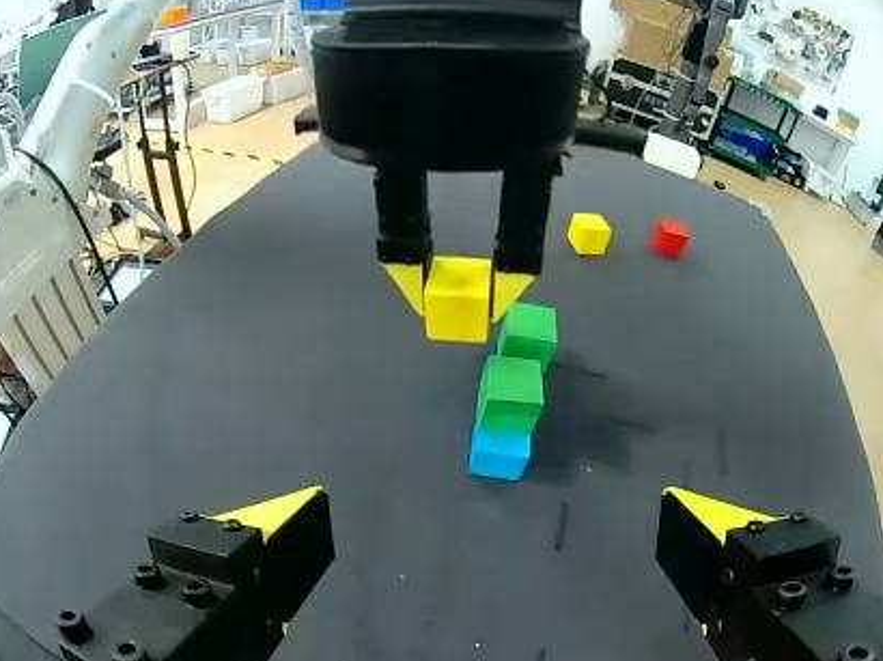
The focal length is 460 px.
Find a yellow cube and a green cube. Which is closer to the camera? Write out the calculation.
Yellow cube: pixel (461, 280), depth ≈ 21.5 cm
Green cube: pixel (513, 382), depth ≈ 23.8 cm
Depths: 21.5 < 23.8
Closer: yellow cube
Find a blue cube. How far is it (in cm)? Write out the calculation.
Location: (500, 457)
Edges: (470, 450), (527, 458)
Size in pixels = √((527 − 470)² + (458 − 450)²) = 58 px
Actual size ≈ 3.2 cm
Distance from the camera = focal length × actual size ÷ size in pixels = 460 × 3.2 ÷ 58 = 25.4 cm
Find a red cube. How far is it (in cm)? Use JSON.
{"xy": [673, 237], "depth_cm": 46.7}
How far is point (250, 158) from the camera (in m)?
1.959
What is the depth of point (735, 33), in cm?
300.6
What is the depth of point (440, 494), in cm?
24.5
